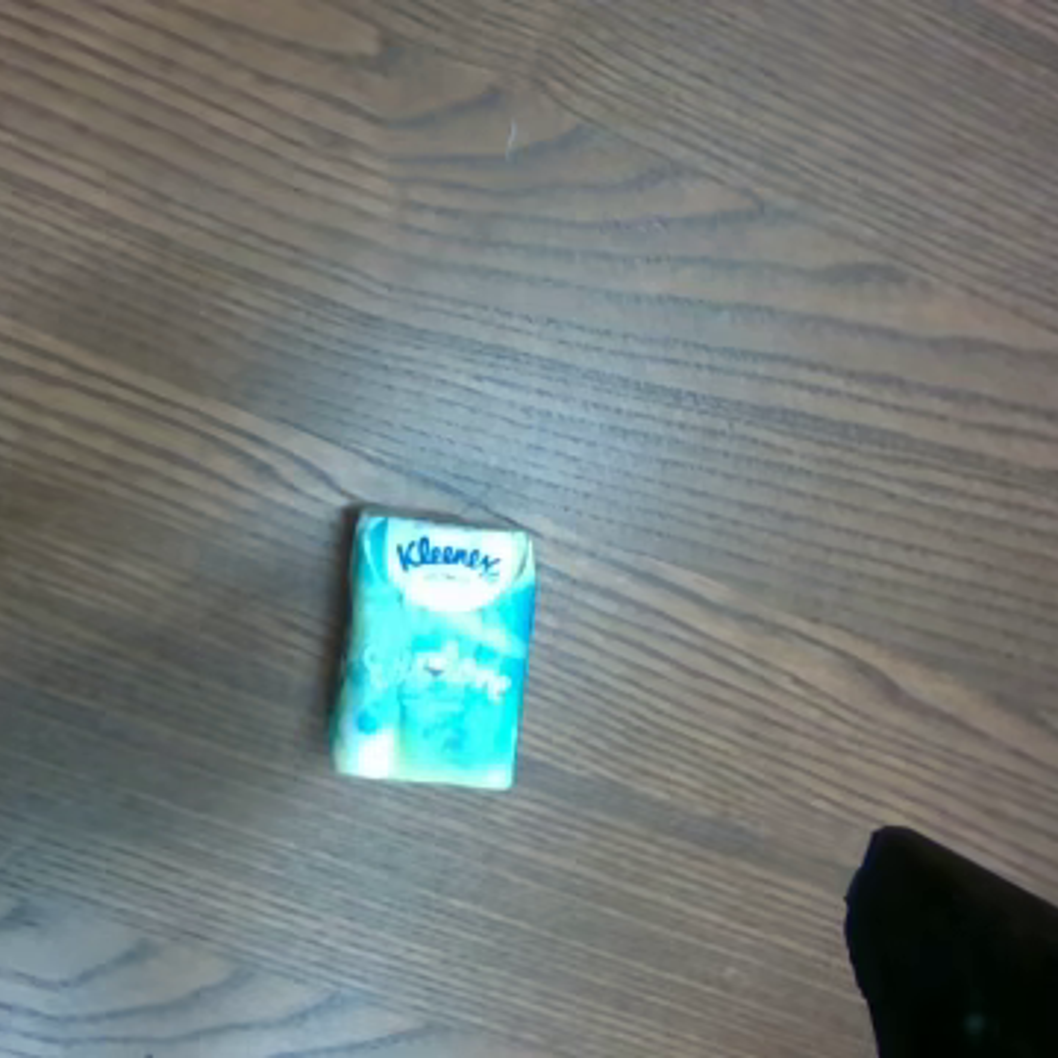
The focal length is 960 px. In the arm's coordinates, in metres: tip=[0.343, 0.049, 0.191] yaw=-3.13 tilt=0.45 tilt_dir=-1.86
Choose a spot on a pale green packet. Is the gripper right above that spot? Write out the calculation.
Pale green packet: pixel (442, 577)
Where the gripper would land: (296, 624)
Offset right in the picture ≈ 0.039 m
Offset up in the picture ≈ 0.017 m
Picture right, in the arm's axes = (cos(yaw), sin(yaw)) = (cos(-3.13), sin(-3.13)) = (-1.000, -0.012)
Picture up, in the arm's axes = (-sin(yaw), cos(yaw)) = (0.012, -1.000)
Move = offset right * picture right + offset up * picture up = 0.039 * (-1.000, -0.012) + 0.017 * (0.012, -1.000) = (-0.039, -0.017) m
New position = tip + move = (0.343, 0.049) + (-0.039, -0.017) = (0.304, 0.032) m
Distance to move = sqrt((-0.039)^2 + (-0.017)^2) = 0.043 m
Lined up (within 0.02 m)? 0.043 >= 0.02, so no
